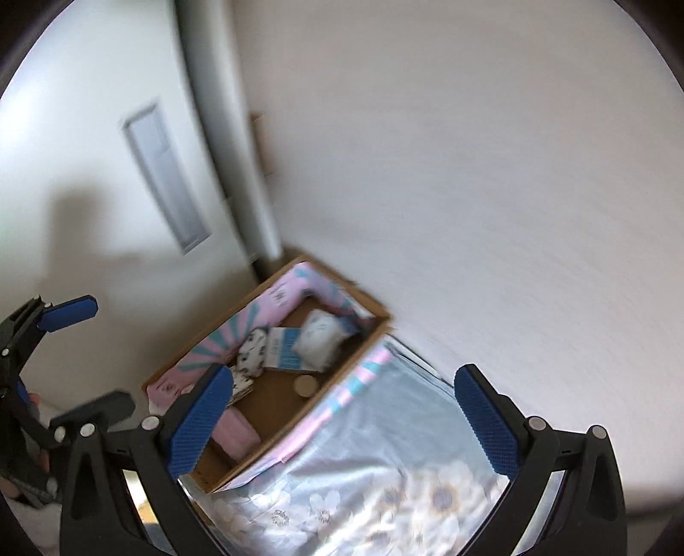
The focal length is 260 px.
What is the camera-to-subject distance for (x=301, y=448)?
0.907ft

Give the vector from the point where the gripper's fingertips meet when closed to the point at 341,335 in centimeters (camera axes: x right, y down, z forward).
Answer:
(0.0, 2.7, 20.9)

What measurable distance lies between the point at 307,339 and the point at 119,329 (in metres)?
0.249

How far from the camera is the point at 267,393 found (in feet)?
1.052

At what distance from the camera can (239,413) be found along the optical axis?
11.88 inches

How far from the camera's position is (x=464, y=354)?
0.277 metres

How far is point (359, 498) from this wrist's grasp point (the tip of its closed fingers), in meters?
0.240

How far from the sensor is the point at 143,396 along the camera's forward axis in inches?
11.15

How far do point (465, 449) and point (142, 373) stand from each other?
1.465 ft

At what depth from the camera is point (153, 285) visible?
10.67 inches

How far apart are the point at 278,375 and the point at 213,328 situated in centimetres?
10.8

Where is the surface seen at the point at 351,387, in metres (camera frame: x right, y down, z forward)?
(0.013, 0.129, 0.320)

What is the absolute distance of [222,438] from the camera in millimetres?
274

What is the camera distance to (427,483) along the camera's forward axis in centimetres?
24.1

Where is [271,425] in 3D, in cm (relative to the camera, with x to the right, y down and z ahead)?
(-8.9, 17.6, 29.5)

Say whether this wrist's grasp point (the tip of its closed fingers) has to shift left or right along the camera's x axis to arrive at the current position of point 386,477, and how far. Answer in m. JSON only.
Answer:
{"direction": "right", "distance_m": 0.053}

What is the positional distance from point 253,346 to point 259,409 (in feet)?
0.291

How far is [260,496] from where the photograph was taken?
0.775 ft

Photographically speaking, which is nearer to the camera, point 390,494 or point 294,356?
point 390,494

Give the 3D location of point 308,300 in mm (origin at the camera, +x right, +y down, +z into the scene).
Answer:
(-51, 20, 405)

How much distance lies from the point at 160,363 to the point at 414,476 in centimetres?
37.8

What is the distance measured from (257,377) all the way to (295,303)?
12.5 centimetres

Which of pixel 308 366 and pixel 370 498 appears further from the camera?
pixel 308 366
